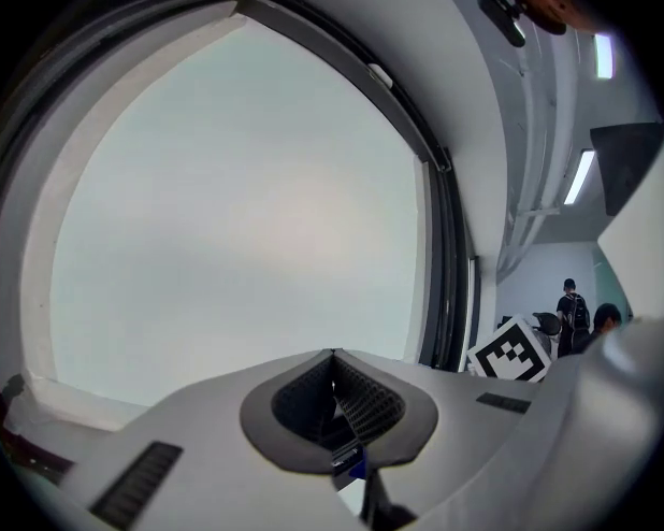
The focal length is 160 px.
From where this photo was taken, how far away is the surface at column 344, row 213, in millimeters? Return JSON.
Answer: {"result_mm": 259}
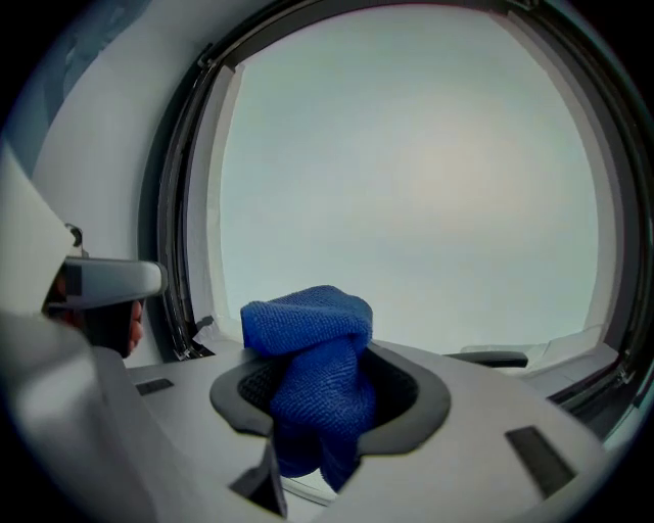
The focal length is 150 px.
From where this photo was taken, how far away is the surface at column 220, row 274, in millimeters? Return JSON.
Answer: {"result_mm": 267}
